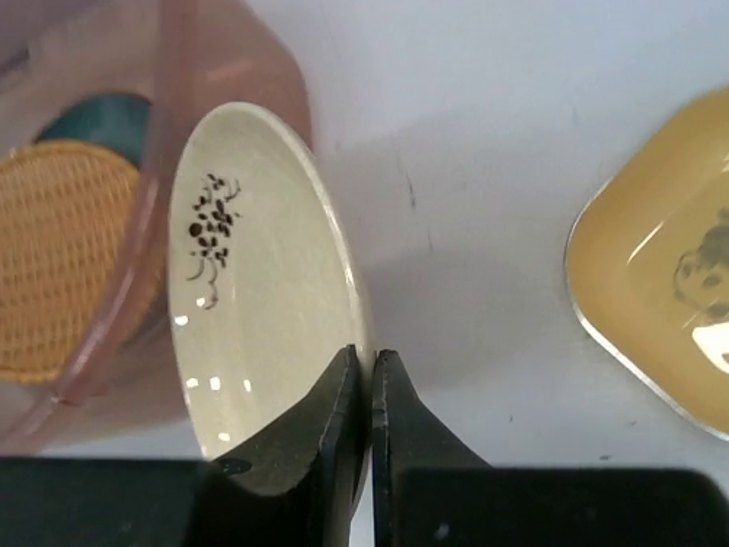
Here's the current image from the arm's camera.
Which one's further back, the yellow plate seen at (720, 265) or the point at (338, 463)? the yellow plate seen at (720, 265)
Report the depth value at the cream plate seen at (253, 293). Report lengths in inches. 8.5 inches
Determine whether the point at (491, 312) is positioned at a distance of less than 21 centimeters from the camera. no
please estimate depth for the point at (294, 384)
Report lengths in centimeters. 19.5 centimeters
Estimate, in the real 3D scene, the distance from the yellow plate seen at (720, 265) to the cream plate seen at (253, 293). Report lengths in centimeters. 21.2 centimeters
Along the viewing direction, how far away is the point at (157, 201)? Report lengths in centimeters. 23.9 centimeters
